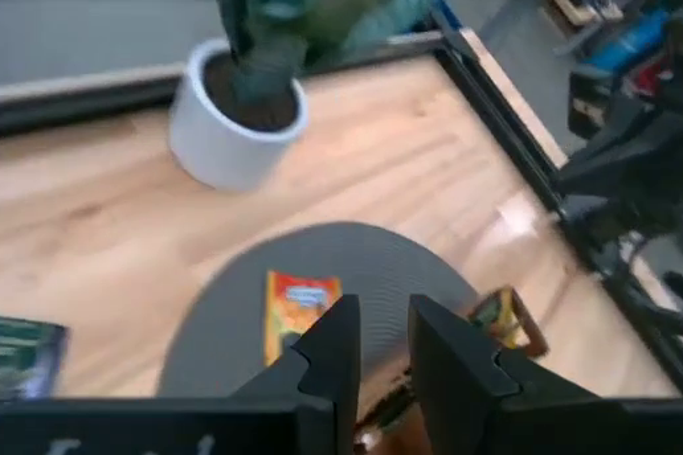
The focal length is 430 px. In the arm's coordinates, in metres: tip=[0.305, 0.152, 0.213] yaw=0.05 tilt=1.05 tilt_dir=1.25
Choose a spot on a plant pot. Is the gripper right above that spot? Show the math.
Plant pot: at (229, 154)
Spot straight below the gripper: (177, 442)
Error right in the picture ≈ -0.017 m (measured parallel to the ground, though from here the point appears right of the landing spot)
Error up in the picture ≈ 0.186 m
Picture right, in the arm's axes = (cos(yaw), sin(yaw)) = (cos(0.05), sin(0.05)) = (0.999, 0.050)
Picture up, in the arm's axes = (-sin(yaw), cos(yaw)) = (-0.050, 0.999)
Move = error right × picture right + error up × picture up = -0.017 × (0.999, 0.050) + 0.186 × (-0.050, 0.999) = (-0.026, 0.185) m
New position = tip + move = (0.305, 0.152) + (-0.026, 0.185) = (0.279, 0.337) m
Distance to move = √((-0.026)² + 0.185²) = 0.187 m
Lined up (within 0.02 m)? 0.187 ≥ 0.02, so no
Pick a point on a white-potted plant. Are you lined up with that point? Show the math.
White-potted plant: at (238, 114)
Spot straight below the gripper: (177, 442)
Error right in the picture ≈ -0.020 m (measured parallel to the ground, though from here the point appears right of the landing spot)
Error up in the picture ≈ 0.205 m
Picture right, in the arm's axes = (cos(yaw), sin(yaw)) = (cos(0.05), sin(0.05)) = (0.999, 0.050)
Picture up, in the arm's axes = (-sin(yaw), cos(yaw)) = (-0.050, 0.999)
Move = error right × picture right + error up × picture up = -0.020 × (0.999, 0.050) + 0.205 × (-0.050, 0.999) = (-0.030, 0.204) m
New position = tip + move = (0.305, 0.152) + (-0.030, 0.204) = (0.275, 0.356) m
Distance to move = √((-0.030)² + 0.204²) = 0.206 m
Lined up (within 0.02 m)? 0.206 ≥ 0.02, so no
